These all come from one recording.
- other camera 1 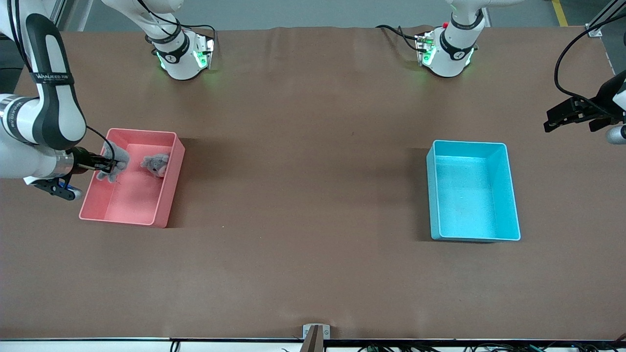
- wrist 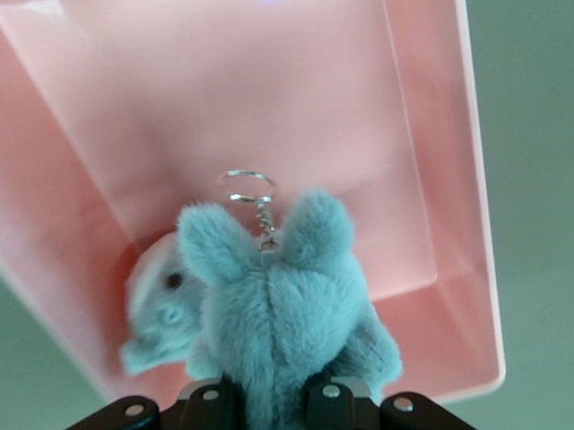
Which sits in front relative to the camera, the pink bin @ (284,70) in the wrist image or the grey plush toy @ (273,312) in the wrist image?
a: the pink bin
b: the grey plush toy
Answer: b
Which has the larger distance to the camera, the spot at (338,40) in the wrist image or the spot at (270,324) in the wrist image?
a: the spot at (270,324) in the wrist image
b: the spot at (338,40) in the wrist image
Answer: b
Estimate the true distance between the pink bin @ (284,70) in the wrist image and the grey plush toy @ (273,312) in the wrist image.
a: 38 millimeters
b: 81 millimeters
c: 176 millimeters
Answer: c
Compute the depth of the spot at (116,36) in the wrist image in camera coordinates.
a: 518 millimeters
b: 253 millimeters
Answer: b
